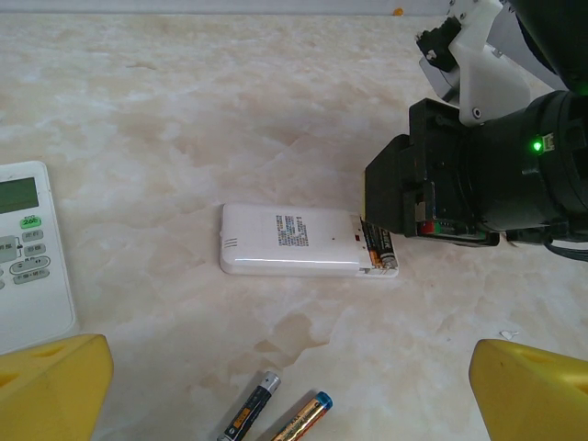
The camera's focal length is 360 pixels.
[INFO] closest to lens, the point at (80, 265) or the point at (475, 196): The point at (475, 196)
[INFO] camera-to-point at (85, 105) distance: 31.1 cm
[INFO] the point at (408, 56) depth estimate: 52.2 cm
